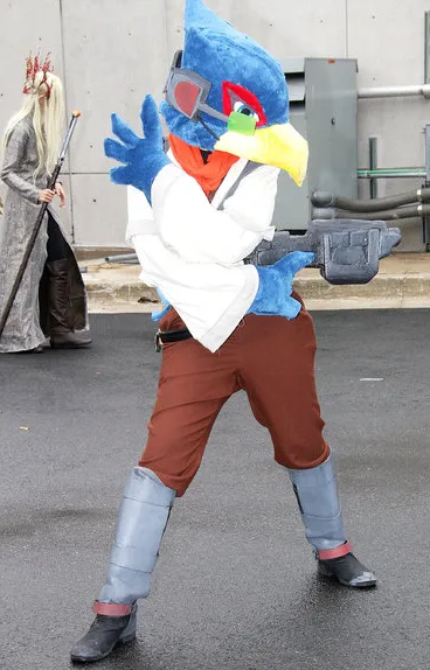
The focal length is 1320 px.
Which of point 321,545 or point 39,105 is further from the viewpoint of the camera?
point 39,105

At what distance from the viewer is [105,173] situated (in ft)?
43.6

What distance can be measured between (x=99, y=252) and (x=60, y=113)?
16.2 ft

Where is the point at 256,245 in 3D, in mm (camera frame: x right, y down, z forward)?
(124, -268, 3964)

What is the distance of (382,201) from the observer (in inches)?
475

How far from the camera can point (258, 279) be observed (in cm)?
397

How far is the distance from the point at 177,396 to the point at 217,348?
188 mm

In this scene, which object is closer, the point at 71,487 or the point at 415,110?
the point at 71,487

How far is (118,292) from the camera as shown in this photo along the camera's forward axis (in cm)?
1119

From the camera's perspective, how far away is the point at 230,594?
434 cm

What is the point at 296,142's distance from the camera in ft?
13.2

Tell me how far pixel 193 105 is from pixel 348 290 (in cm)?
702

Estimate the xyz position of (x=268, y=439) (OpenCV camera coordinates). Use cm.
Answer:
(26, 51, 644)

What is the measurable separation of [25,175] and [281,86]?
15.9 feet

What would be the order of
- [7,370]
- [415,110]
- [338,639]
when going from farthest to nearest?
[415,110]
[7,370]
[338,639]

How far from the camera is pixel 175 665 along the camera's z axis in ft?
12.4

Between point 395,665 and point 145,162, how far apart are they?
161 cm

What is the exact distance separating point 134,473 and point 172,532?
3.77ft

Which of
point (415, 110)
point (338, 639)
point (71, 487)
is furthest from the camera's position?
point (415, 110)

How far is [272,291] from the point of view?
398 centimetres

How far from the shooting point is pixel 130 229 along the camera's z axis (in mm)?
3971

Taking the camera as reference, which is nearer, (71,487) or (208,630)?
(208,630)

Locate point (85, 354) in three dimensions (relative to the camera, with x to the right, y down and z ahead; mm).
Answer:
(-867, 130, 8888)
